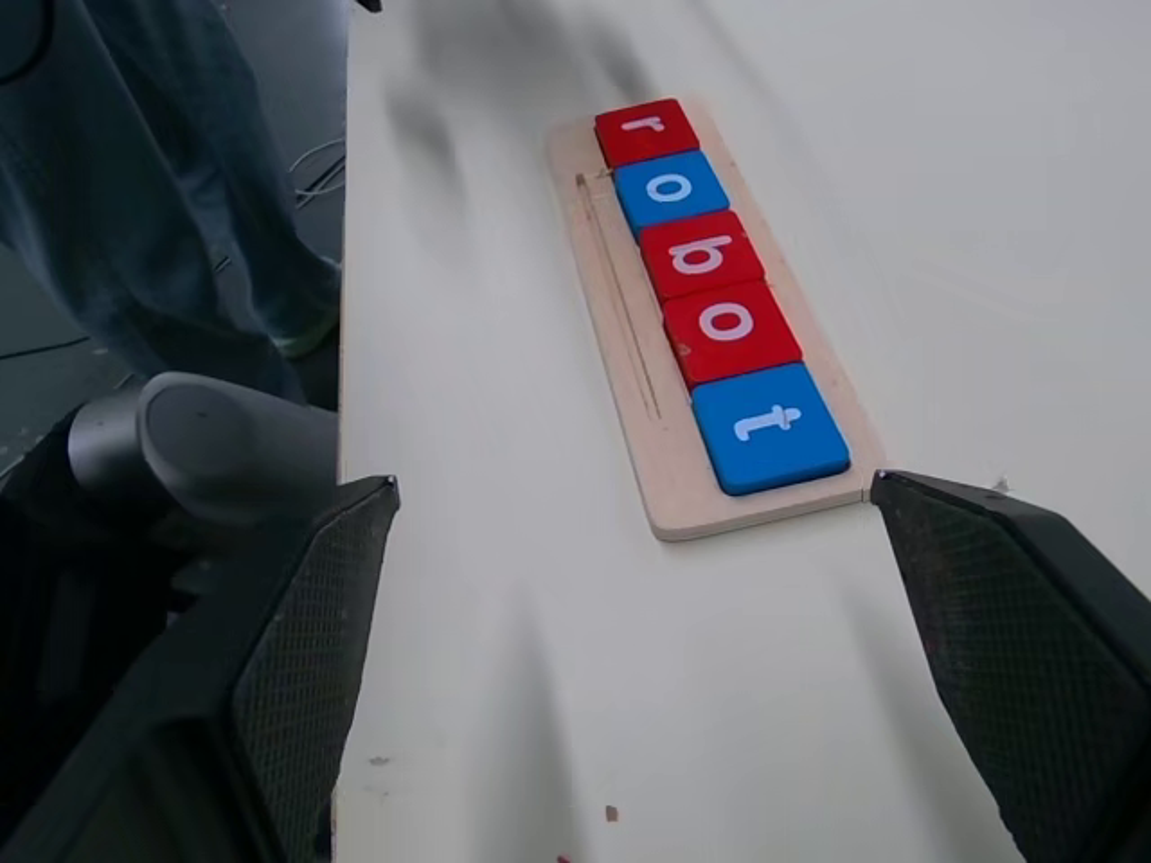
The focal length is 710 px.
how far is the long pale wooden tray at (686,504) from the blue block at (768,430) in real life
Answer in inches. 1.1 inches
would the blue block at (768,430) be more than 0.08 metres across No
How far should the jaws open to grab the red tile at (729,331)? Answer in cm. 3.2 centimetres
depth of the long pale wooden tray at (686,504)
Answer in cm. 17.8 centimetres
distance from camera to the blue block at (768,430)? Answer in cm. 17.6 centimetres
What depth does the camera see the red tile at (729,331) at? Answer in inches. 7.7 inches
